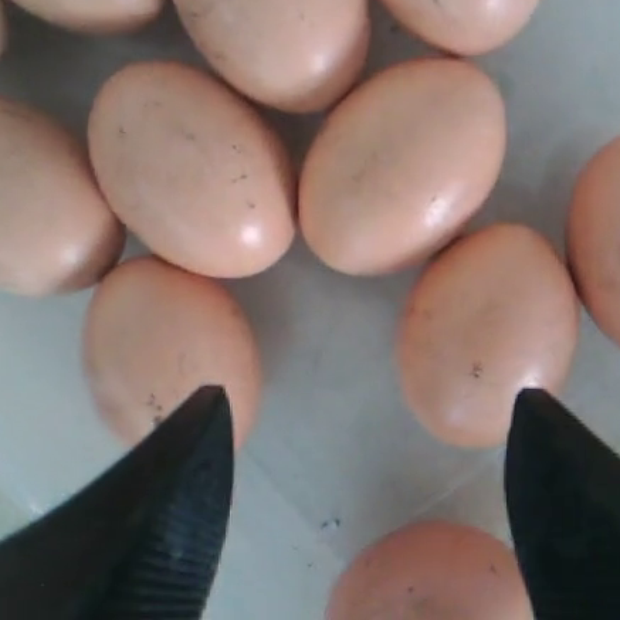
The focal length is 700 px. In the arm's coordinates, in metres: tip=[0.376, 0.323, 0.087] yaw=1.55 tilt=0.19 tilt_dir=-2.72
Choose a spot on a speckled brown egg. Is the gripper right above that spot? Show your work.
Speckled brown egg: at (168, 332)
Where the gripper would land: (388, 350)
Offset right in the picture ≈ -0.051 m
Offset up in the picture ≈ 0.004 m
Picture right, in the arm's axes = (cos(yaw), sin(yaw)) = (cos(1.55), sin(1.55)) = (0.021, 1.000)
Picture up, in the arm's axes = (-sin(yaw), cos(yaw)) = (-1.000, 0.021)
Move = offset right × picture right + offset up × picture up = -0.051 × (0.021, 1.000) + 0.004 × (-1.000, 0.021) = (-0.005, -0.051) m
Target = tip + move = (0.376, 0.323) + (-0.005, -0.051) = (0.371, 0.272) m
Length of the move = √((-0.005)² + (-0.051)²) = 0.051 m
Lined up (within 0.02 m)? 0.051 ≥ 0.02, so no
